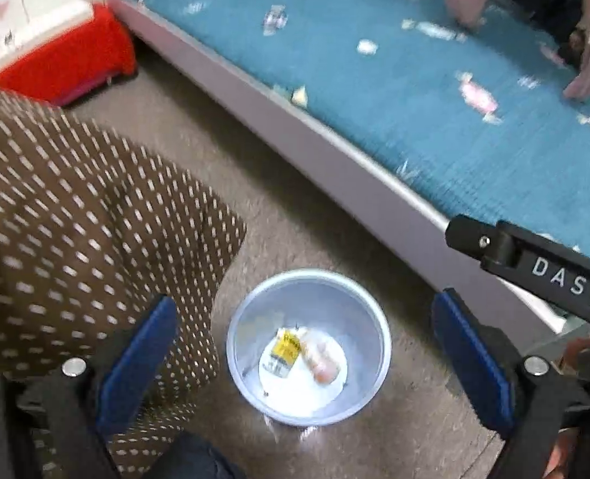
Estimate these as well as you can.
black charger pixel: no black charger in view
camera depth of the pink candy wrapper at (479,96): 55 cm
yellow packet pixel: (284,350)
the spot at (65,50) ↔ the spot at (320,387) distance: 140 cm
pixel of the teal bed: (412,92)
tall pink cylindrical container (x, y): not found
